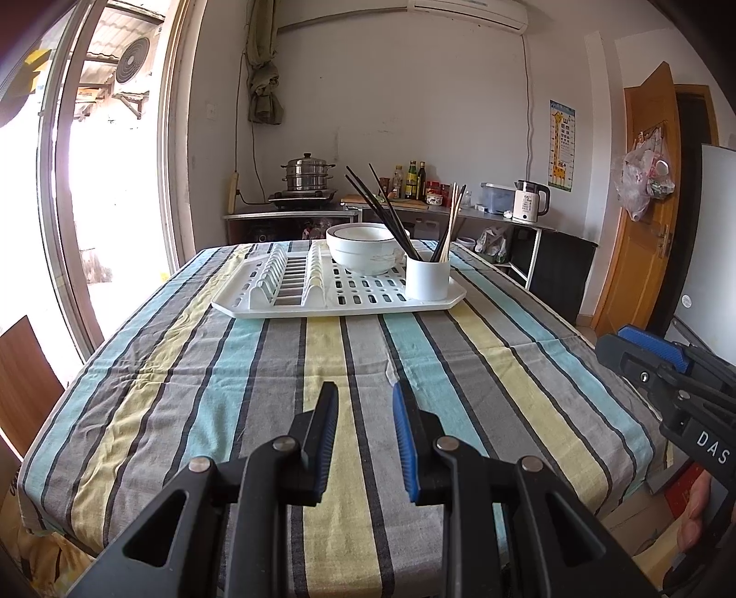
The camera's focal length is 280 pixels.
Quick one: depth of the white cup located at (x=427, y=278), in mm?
Depth: 400 mm.
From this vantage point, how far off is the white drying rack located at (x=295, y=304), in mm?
I'd say 404 mm.
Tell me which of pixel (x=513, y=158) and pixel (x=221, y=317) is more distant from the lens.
It would be pixel (x=513, y=158).
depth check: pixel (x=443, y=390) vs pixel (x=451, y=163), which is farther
That would be pixel (x=451, y=163).
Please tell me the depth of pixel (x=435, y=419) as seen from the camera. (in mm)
93 mm from the camera.
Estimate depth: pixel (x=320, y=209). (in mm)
1340 mm from the camera.
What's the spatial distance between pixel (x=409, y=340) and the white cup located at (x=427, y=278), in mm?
Around 108 mm, point to point.
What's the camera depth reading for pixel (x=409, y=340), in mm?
It's roughly 344 mm from the lens.
